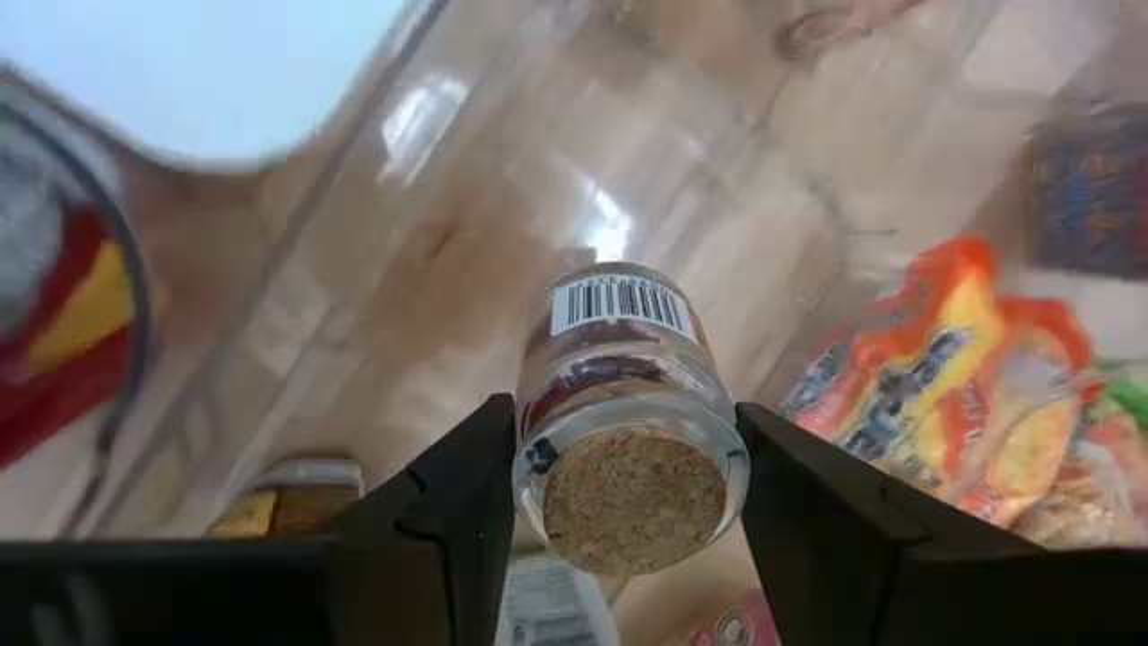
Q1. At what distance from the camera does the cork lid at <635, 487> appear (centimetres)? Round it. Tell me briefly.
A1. Looking through the camera, the cork lid at <635, 487> is about 9 cm away.

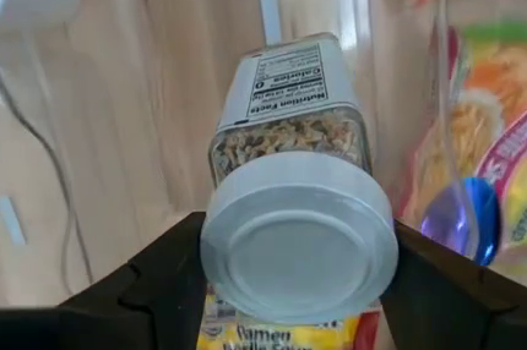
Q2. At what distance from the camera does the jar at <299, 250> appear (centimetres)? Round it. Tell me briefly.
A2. Looking through the camera, the jar at <299, 250> is about 8 cm away.

